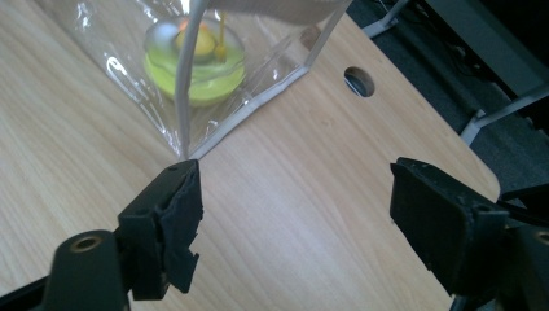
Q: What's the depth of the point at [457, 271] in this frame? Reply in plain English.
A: In camera coordinates, the point at [457, 271] has a depth of 6.7 centimeters.
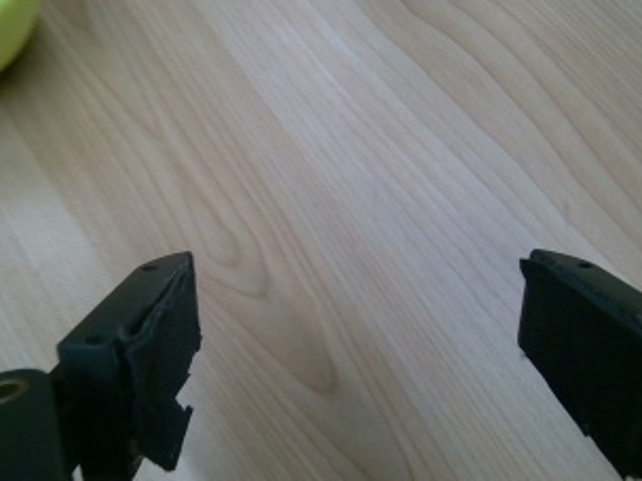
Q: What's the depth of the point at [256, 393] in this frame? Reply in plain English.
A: In camera coordinates, the point at [256, 393] has a depth of 13.9 centimeters.
